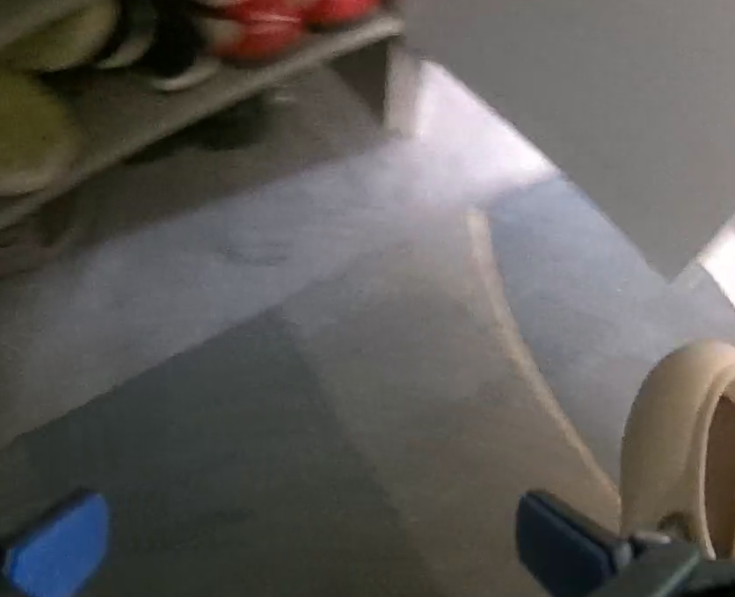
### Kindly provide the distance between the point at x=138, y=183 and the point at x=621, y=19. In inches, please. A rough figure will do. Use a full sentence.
The segment joining the point at x=138, y=183 and the point at x=621, y=19 has a length of 23 inches.

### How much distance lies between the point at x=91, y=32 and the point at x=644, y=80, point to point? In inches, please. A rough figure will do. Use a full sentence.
The point at x=644, y=80 lies at a distance from the point at x=91, y=32 of about 17 inches.

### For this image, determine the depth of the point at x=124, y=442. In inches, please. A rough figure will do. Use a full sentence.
The point at x=124, y=442 sits 24 inches from the camera.

